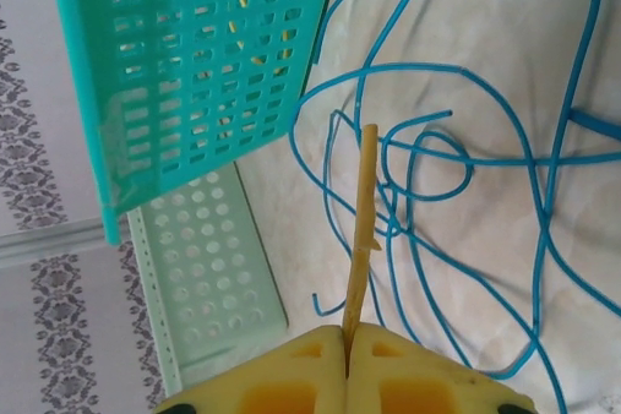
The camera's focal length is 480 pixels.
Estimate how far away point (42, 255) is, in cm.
79.8
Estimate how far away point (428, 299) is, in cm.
18.2
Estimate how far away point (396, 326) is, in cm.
21.2
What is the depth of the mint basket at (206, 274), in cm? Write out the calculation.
Actual size ≈ 8.9 cm
Edges: (146, 297), (266, 257)
Size in the image = √((266 − 146)² + (297 − 257)²) = 126 px
Depth = focal length × actual size / size in the image = 480 × 8.9 / 126 = 33.9 cm
